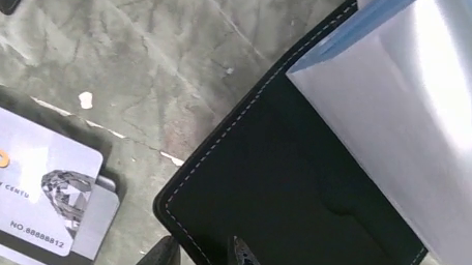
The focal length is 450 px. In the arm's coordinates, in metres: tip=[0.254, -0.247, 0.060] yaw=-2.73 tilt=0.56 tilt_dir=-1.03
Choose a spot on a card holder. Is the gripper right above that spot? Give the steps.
Card holder: at (270, 185)
Going straight down, the gripper lands at: (207, 235)
Gap right in the image ≈ 0.021 m
Gap up in the image ≈ 0.014 m
Image right, in the arm's axes = (cos(yaw), sin(yaw)) = (cos(-2.73), sin(-2.73)) = (-0.916, -0.400)
Image up, in the arm's axes = (-sin(yaw), cos(yaw)) = (0.400, -0.916)
Move = gap right × image right + gap up × image up = 0.021 × (-0.916, -0.400) + 0.014 × (0.400, -0.916) = (-0.014, -0.021) m
New position = tip + move = (0.254, -0.247) + (-0.014, -0.021) = (0.240, -0.268) m
Length of the move = √((-0.014)² + (-0.021)²) = 0.025 m
Lined up (within 0.02 m)? 0.025 ≥ 0.02, so no
